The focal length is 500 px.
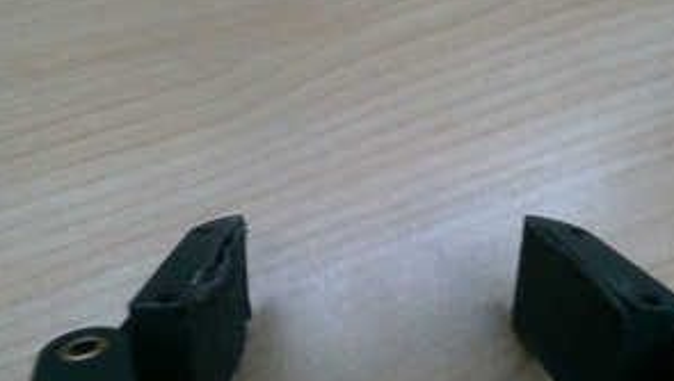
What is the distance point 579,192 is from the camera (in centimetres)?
12.3

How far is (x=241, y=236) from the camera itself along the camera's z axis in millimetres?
90

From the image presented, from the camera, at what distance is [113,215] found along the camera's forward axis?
125 mm

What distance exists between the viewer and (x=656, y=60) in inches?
5.85

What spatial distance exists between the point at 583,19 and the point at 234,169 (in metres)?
0.119

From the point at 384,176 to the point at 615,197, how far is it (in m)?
0.057

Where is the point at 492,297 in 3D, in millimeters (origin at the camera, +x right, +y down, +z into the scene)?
(34, 24, 109)

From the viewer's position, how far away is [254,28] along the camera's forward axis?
163 millimetres

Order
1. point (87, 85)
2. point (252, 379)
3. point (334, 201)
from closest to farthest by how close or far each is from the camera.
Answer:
point (252, 379) → point (334, 201) → point (87, 85)

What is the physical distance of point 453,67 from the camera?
0.150 metres

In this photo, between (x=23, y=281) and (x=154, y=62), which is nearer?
(x=23, y=281)

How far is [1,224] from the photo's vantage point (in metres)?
0.124

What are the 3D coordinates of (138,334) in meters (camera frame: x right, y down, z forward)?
(-0.027, 0.019, 0.064)

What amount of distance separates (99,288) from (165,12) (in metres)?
0.101

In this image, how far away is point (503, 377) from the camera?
0.099 metres

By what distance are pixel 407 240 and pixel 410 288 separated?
0.012 metres

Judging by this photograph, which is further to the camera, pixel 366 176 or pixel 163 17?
pixel 163 17

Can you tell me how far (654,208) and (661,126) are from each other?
0.028 m

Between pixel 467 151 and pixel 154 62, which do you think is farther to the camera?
pixel 154 62

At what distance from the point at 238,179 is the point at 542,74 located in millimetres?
93

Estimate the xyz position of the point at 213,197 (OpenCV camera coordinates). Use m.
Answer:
(-0.032, 0.002, 0.126)

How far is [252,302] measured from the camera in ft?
0.361

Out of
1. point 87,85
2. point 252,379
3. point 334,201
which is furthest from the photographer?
point 87,85
